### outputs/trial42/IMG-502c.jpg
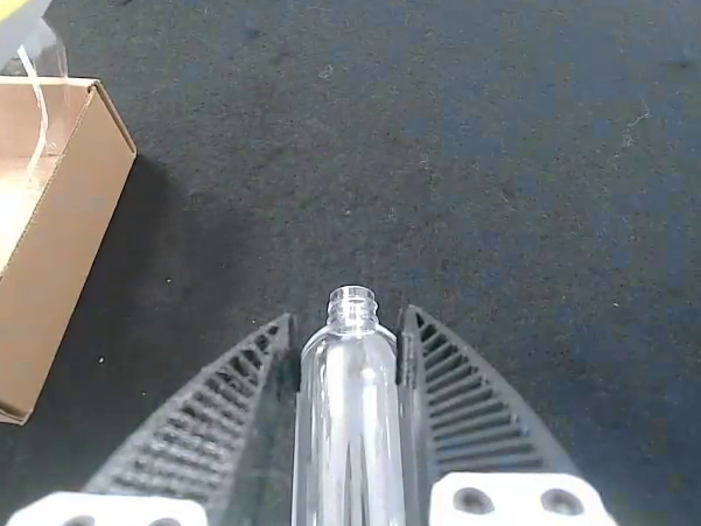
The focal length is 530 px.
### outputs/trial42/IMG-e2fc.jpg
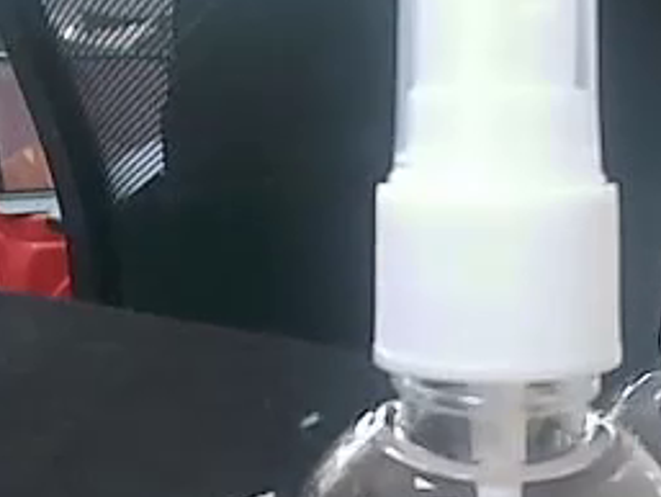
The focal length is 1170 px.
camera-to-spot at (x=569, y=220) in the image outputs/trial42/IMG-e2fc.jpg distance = 10.5 centimeters.
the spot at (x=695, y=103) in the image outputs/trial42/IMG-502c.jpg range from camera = 28.0 centimeters.
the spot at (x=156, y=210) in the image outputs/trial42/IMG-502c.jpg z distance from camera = 28.1 centimeters.
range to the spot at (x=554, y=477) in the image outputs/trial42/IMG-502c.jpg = 8.2 centimeters.
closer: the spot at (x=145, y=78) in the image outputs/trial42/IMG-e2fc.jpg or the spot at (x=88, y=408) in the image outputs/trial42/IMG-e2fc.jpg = The spot at (x=88, y=408) in the image outputs/trial42/IMG-e2fc.jpg.
